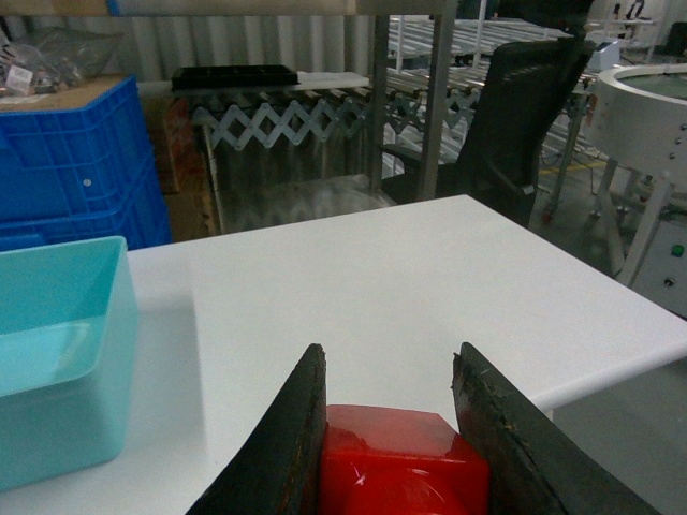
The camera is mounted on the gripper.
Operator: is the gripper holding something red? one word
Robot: Yes
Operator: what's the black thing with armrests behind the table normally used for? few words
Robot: sitting on
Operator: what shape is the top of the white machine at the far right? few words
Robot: round
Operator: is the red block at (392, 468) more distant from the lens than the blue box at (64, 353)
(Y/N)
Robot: N.
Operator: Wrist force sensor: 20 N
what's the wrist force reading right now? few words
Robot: 20 N
